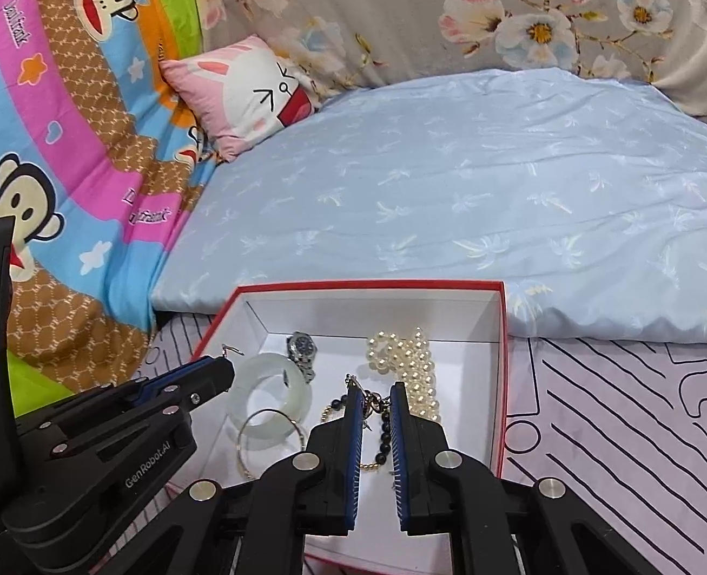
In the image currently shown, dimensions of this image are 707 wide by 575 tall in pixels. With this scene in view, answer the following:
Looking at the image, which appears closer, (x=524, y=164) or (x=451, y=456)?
(x=451, y=456)

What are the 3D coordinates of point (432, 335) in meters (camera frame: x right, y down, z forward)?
(0.063, 0.038, 0.262)

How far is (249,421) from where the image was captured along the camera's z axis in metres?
0.24

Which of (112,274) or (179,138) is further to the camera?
(179,138)

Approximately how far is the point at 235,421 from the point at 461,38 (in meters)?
0.96

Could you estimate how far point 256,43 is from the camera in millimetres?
784

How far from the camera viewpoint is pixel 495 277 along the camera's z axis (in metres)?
0.25

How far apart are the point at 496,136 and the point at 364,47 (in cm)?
56.8

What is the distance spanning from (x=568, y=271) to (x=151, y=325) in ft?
1.61

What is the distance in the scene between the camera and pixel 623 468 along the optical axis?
0.14 m

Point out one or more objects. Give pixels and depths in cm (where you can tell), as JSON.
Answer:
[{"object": "gold hoop earring", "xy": [267, 411]}, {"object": "dark bead bracelet", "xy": [383, 443]}, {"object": "pearl bracelet", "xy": [413, 367]}, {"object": "red-rimmed white box", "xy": [370, 284], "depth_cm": 24.9}, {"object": "pale jade bangle", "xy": [262, 364]}, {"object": "watch", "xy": [302, 348], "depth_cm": 28.6}]

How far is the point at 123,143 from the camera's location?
53.0 centimetres

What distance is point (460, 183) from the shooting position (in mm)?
374

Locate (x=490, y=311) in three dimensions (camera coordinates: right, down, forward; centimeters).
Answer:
(9.8, 1.6, 22.6)

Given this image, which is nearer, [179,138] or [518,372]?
[518,372]

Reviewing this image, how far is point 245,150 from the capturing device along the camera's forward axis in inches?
30.01

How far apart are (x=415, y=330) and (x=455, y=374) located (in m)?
0.04

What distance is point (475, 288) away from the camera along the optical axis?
0.715 ft
